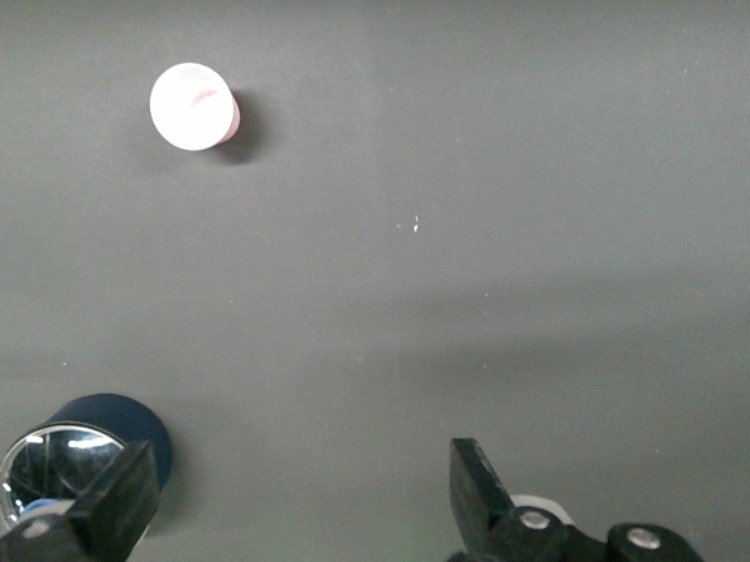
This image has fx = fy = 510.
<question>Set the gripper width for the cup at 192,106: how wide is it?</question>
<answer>Approximately 7.7 cm.</answer>
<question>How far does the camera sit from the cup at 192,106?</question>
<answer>It's 48.1 cm away.</answer>
